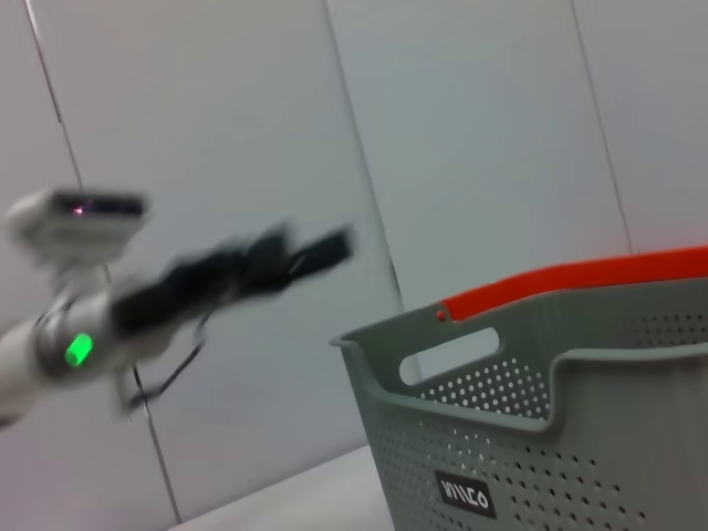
Input: What is the distance between the camera and pixel (305,363), in cm?
Output: 90.5 centimeters.
Input: For my depth test, please say which of pixel (199,426) and pixel (659,84) is the farther object.
Output: Pixel (199,426).
Input: How much is the distance from pixel (211,492) to pixel (199,426), in cm?
Output: 8.3 centimeters.
Input: Pixel (675,222) or pixel (318,126): which one is nearer the camera?
Output: Pixel (675,222).
Input: Need depth of pixel (211,492) from the camera. I need it in cm.
Output: 84.2 centimeters.
Input: How far is pixel (147,382) from me, looking through this camera, in cm?
Output: 82.6 centimeters.
